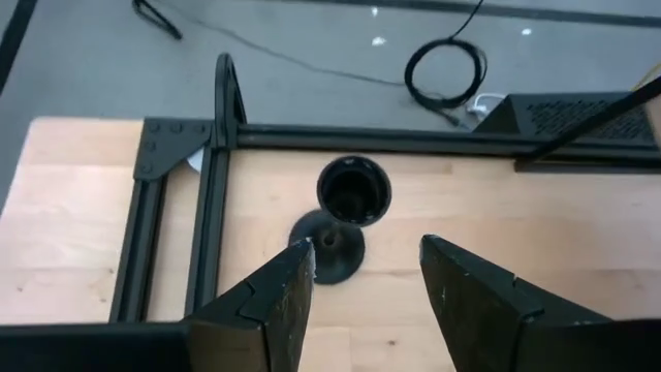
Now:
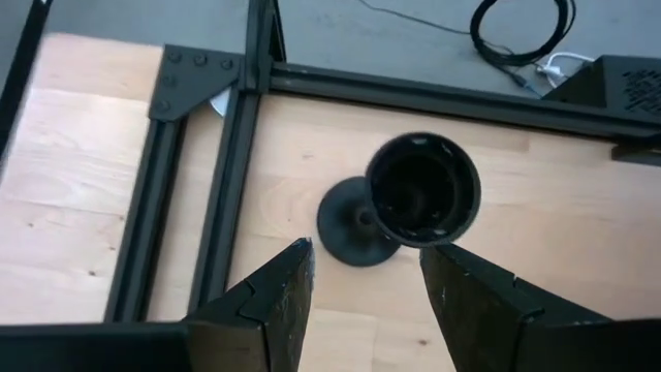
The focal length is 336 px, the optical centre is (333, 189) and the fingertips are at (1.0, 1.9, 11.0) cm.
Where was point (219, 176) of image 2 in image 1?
[200, 222]
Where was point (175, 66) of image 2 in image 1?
[154, 134]
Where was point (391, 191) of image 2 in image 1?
[337, 199]
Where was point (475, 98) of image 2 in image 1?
[406, 136]
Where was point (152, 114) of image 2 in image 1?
[136, 175]
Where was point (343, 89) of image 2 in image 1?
[298, 139]
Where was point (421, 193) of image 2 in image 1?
[359, 199]
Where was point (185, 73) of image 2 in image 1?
[164, 139]
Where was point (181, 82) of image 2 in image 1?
[160, 146]
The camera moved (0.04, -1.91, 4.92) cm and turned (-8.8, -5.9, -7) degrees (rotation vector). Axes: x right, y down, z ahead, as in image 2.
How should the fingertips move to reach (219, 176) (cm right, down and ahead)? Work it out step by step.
In image 1: (200, 222)
Lens distortion: small
With the camera's turn undone = (200, 222) rotated by (8.8, 5.9, 7) degrees = (239, 156)
Disparity in x = 239 - 219 = 20 px
Pixels from centre = 239 - 333 = -94 px
Depth = (focal length * move right - pixels from centre * move ahead) / disparity = (336 * 0.04 - (-94) * 4.92) / 20 = (13.44 - (-462.48)) / 20 = 475.92 / 20 = 23.8 cm
Right of the camera = (x - centre x) * depth / focal length = (219 - 333) * 23.8 / 336 = -8.1 cm
Down from the camera = (y - centre y) * depth / focal length = (176 - 189) * 23.8 / 336 = -0.9 cm
Offset = (right, down, depth) - fingertips = (-8.1, -0.9, 23.8) - (1.0, 1.9, 11.0) = (-9.1, -2.8, 12.8) cm
Is that point where the fingertips would close? no
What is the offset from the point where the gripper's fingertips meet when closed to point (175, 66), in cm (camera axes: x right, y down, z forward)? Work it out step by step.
In image 1: (154, 134)
Lens distortion: small
With the camera's turn undone = (154, 134) rotated by (8.8, 5.9, 7) degrees = (201, 64)
Disparity in x = 201 - 175 = 26 px
Pixels from centre = 201 - 333 = -132 px
Depth = (focal length * move right - pixels from centre * move ahead) / disparity = (336 * 0.04 - (-132) * 4.92) / 26 = (13.44 - (-649.44)) / 26 = 662.88 / 26 = 25.5 cm
Right of the camera = (x - centre x) * depth / focal length = (175 - 333) * 25.5 / 336 = -12.0 cm
Down from the camera = (y - centre y) * depth / focal length = (66 - 189) * 25.5 / 336 = -9.3 cm
Offset = (right, down, depth) - fingertips = (-12.0, -9.3, 25.5) - (1.0, 1.9, 11.0) = (-13.0, -11.2, 14.5) cm
Is that point where the fingertips would close? no
